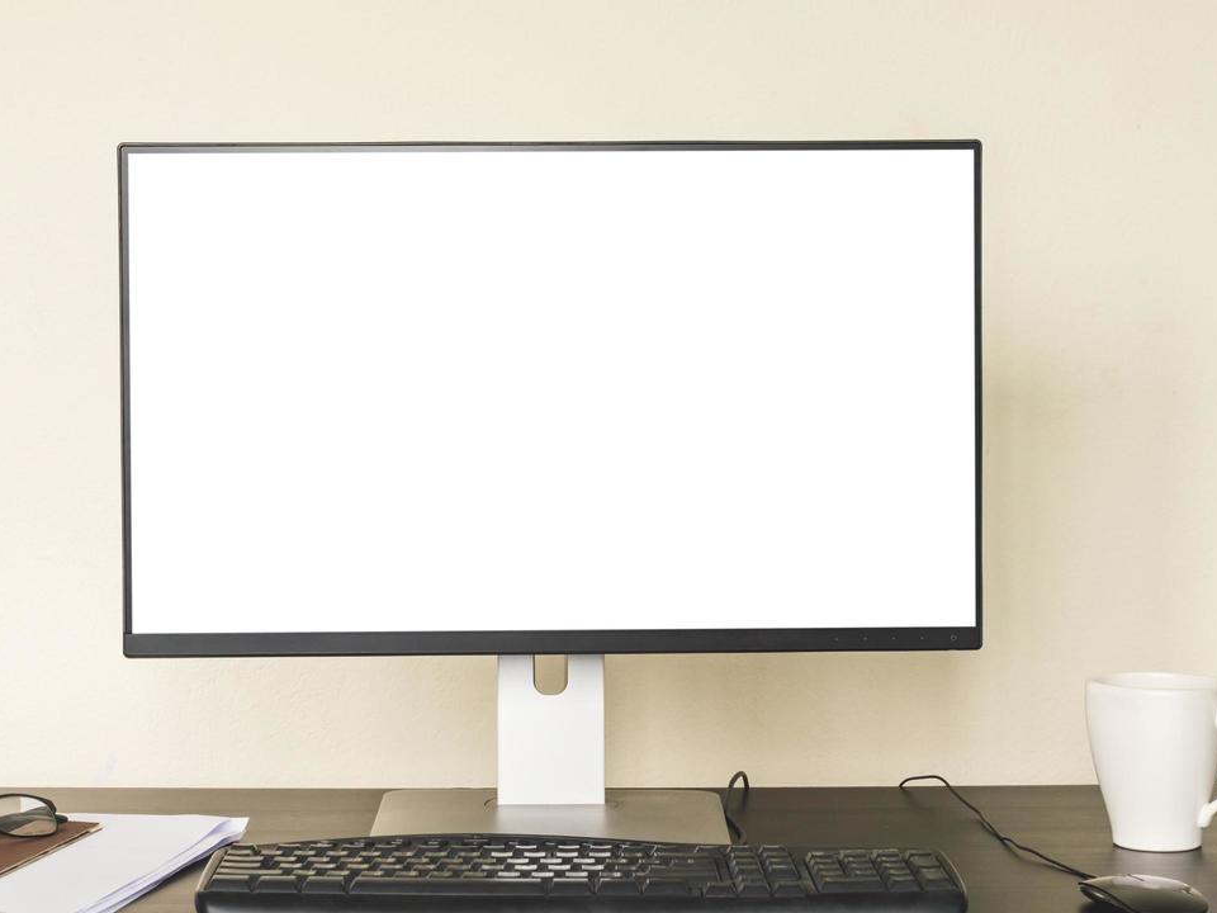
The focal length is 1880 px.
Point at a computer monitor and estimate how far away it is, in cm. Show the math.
Location: (550, 417)
Edges: (126, 417), (975, 410)
Apparent span = sqrt((975 - 126)**2 + (417 - 410)**2) = 849 px
Physical span ~ 54.7 cm
Distance = focal length * physical span / apparent span = 1880 * 54.7 / 849 = 121.1 cm
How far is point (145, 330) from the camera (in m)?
1.201
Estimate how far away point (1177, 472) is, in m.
1.475
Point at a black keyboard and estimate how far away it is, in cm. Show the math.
Location: (574, 884)
Edges: (200, 884), (960, 889)
Apparent span = sqrt((960 - 200)**2 + (889 - 884)**2) = 760 px
Physical span ~ 41.7 cm
Distance = focal length * physical span / apparent span = 1880 * 41.7 / 760 = 103.2 cm
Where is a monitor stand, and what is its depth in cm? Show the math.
Location: (554, 775)
Edges: (391, 790), (718, 798)
Apparent span = sqrt((718 - 391)**2 + (798 - 790)**2) = 327 px
Physical span ~ 21.7 cm
Distance = focal length * physical span / apparent span = 1880 * 21.7 / 327 = 124.8 cm
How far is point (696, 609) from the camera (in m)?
1.217
